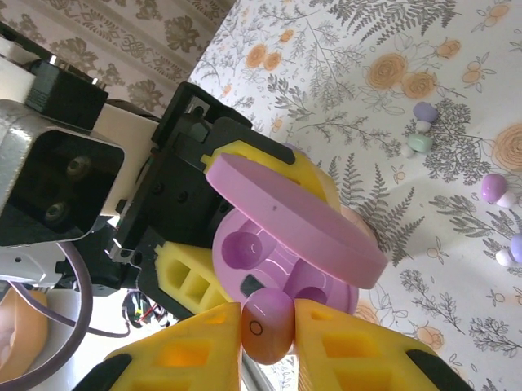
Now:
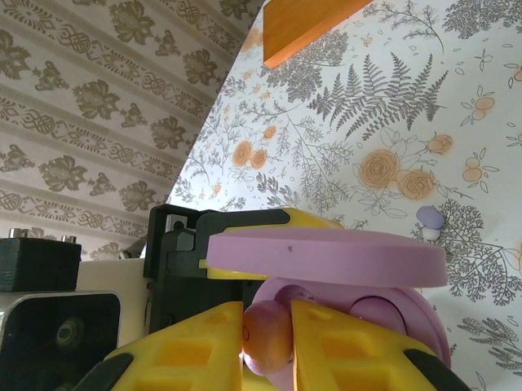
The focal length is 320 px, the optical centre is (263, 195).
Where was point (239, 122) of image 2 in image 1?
[256, 26]
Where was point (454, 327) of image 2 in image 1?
[426, 203]
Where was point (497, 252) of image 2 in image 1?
[476, 143]
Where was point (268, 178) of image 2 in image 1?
[279, 80]
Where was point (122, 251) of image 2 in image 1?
hidden
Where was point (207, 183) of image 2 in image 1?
[217, 84]
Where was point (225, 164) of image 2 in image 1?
[238, 66]
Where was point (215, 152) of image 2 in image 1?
[229, 55]
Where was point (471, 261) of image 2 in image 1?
[453, 150]
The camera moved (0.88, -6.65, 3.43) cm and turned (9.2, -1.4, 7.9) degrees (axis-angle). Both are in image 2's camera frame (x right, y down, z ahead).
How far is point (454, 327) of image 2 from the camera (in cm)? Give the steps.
Same point in image 1: (426, 203)
Lens distortion: small
With the camera's turn undone = (426, 203) rotated by (-9.2, 1.4, -7.9) degrees = (441, 232)
Disparity in y = 232 - 327 = -95 px
Pixels from centre = 232 - 195 = 37 px
Depth = (focal length × move down - pixels from centre × move ahead) / disparity = (320 × (-6.65) - 37 × 3.43) / (-95) = (-2128 - 126.91) / (-95) = -2254.91 / (-95) = 23.7 cm
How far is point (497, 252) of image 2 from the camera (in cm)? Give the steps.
Same point in image 1: (476, 143)
Lens distortion: small
With the camera's turn undone = (476, 143) rotated by (-9.2, 1.4, -7.9) degrees = (477, 165)
Disparity in y = 165 - 252 = -87 px
Pixels from centre = 165 - 195 = -30 px
Depth = (focal length × move down - pixels from centre × move ahead) / disparity = (320 × (-6.65) - (-30) × 3.43) / (-87) = (-2128 - (-102.9)) / (-87) = -2025.1 / (-87) = 23.3 cm
